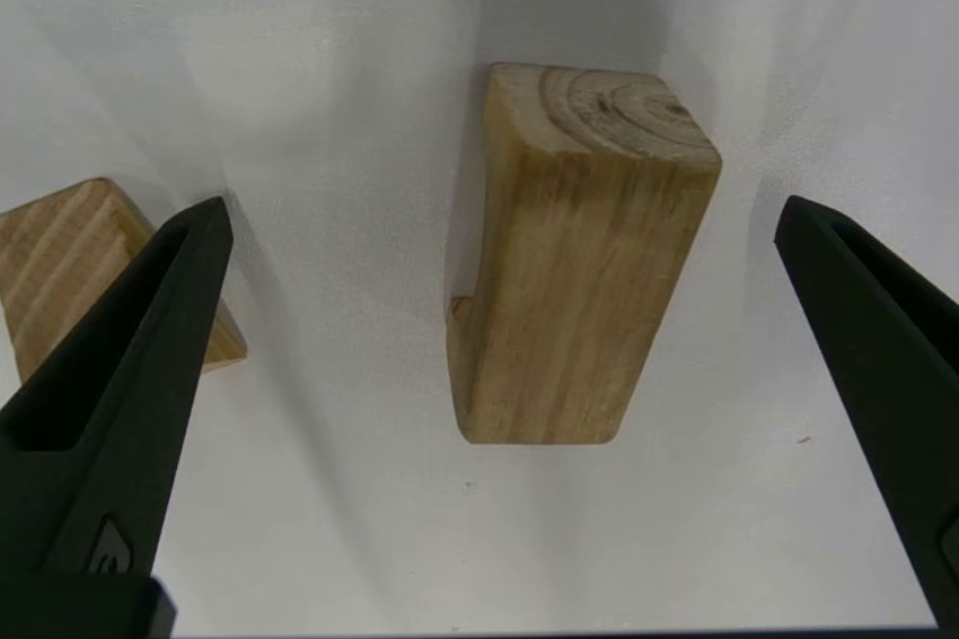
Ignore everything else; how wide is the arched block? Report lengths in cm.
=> 3
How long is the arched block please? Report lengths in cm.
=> 7
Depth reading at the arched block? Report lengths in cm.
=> 11
